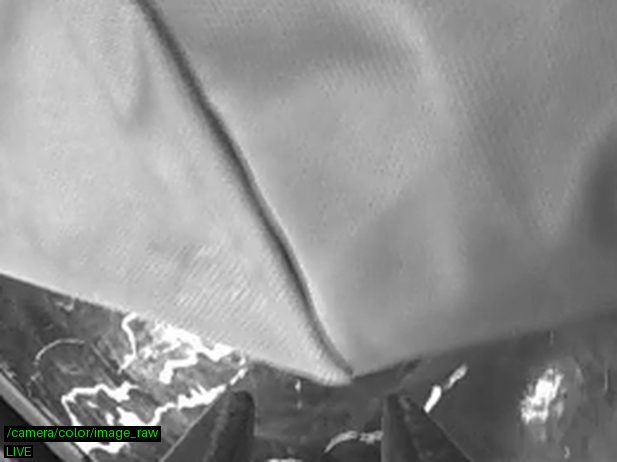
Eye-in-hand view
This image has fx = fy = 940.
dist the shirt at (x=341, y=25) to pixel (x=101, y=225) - 0.091 m.
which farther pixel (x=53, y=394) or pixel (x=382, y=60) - Pixel (x=53, y=394).
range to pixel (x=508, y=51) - 0.151 m.
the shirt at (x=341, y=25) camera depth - 0.165 m.
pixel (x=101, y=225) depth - 0.228 m.
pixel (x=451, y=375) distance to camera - 0.196 m.
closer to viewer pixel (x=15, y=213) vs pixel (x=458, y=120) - Pixel (x=458, y=120).
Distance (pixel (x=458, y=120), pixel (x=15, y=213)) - 0.132 m.
